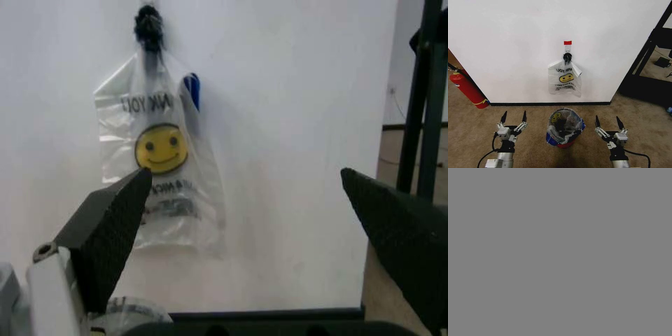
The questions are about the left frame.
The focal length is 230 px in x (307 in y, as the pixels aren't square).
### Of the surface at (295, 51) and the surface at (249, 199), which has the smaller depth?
the surface at (295, 51)

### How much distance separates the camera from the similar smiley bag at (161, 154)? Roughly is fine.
around 52 cm

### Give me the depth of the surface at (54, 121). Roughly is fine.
around 53 cm

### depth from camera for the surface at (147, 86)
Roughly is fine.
around 49 cm

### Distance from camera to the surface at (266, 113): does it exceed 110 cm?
no

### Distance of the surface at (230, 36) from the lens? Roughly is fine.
around 48 cm

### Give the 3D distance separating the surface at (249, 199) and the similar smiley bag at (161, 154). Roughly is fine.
around 22 cm

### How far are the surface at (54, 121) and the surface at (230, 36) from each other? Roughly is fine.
around 43 cm

